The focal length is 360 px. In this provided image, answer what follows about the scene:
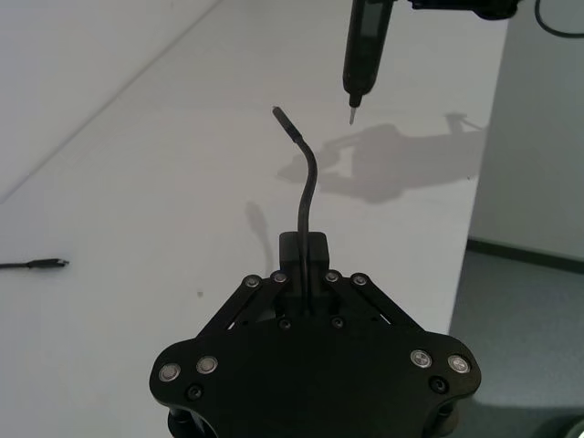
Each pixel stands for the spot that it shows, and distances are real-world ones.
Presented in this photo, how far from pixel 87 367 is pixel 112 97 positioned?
45.0 cm

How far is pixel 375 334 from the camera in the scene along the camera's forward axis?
0.109 m

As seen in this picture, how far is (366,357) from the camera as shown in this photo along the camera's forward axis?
10.2 centimetres

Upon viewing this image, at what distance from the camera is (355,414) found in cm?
8.7

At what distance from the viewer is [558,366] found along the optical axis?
83.7 cm

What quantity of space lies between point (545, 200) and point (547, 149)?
0.149m

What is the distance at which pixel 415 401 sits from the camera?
9.0 cm

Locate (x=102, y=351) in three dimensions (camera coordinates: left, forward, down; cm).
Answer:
(15.2, 28.7, 10.6)

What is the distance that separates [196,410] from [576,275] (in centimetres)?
120.8

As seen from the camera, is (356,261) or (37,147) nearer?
(356,261)

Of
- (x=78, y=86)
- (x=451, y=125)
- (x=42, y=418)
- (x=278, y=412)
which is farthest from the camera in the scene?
(x=78, y=86)

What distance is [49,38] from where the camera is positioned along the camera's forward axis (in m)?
0.474

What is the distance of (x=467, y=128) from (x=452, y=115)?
0.98 inches

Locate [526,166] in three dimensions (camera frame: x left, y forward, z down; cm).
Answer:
(-53.9, 81.6, -12.4)

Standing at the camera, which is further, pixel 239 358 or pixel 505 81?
pixel 505 81

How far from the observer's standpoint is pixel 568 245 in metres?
0.920

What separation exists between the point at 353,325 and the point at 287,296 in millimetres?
41

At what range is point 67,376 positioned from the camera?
0.279 metres

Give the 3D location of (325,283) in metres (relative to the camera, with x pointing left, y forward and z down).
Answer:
(-0.014, 0.149, 0.026)

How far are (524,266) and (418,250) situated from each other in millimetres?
938

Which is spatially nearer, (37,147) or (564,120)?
(37,147)

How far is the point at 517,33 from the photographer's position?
2.108 feet

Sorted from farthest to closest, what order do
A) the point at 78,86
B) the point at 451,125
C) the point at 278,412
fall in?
the point at 78,86
the point at 451,125
the point at 278,412
